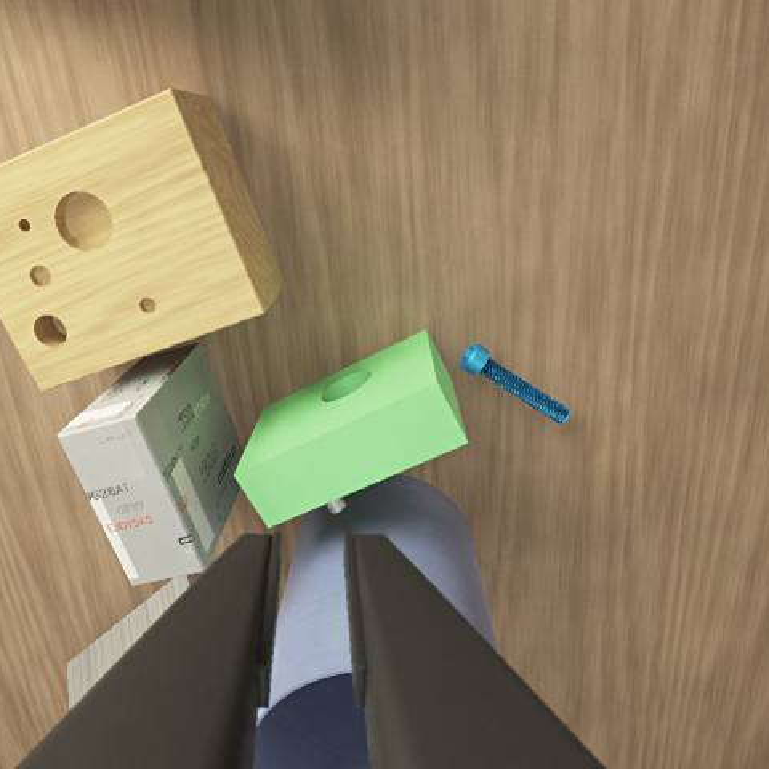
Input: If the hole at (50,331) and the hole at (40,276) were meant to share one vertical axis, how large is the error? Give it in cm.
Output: 2.0
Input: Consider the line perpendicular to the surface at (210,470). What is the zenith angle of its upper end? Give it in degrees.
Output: 90
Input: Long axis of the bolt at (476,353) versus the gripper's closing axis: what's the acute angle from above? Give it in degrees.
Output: 31
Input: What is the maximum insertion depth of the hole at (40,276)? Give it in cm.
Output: 0.3
